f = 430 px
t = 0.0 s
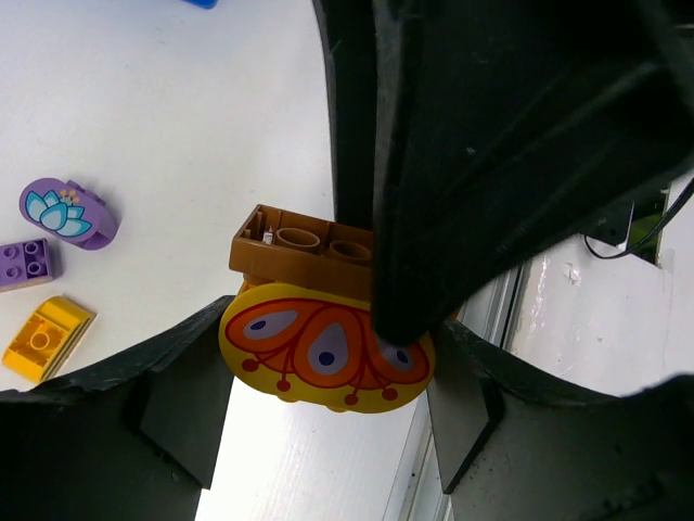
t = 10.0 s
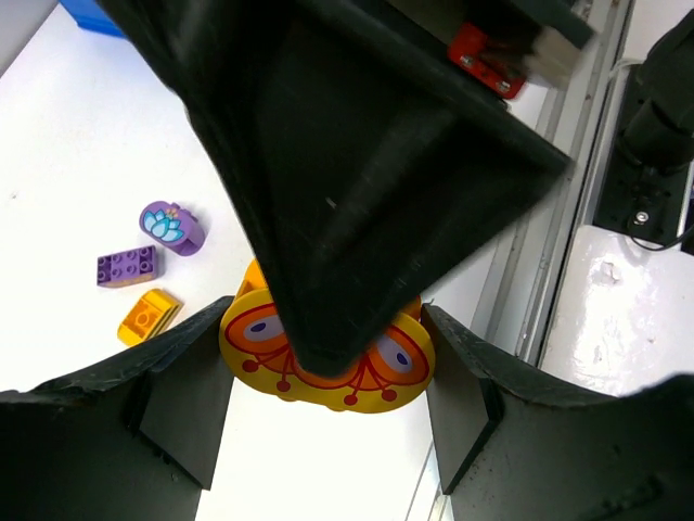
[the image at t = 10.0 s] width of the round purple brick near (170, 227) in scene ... 4.3 cm
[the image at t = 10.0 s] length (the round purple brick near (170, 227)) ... 7.1 cm
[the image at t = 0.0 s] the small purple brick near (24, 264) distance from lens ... 32.2 cm
